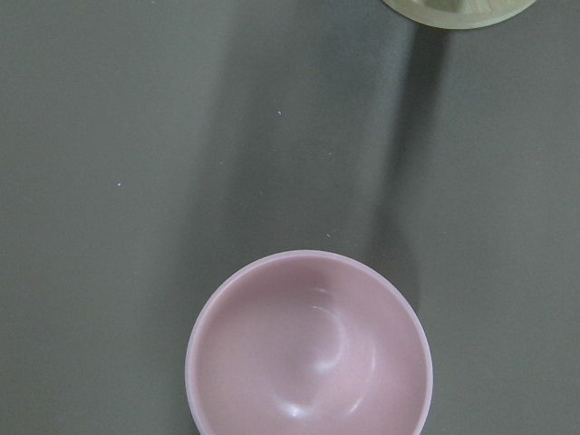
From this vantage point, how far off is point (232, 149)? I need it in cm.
29.3
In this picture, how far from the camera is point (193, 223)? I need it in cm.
29.3
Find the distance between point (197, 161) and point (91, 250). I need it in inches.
3.8
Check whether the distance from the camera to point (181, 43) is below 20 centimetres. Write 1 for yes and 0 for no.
0
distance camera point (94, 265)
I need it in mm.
296
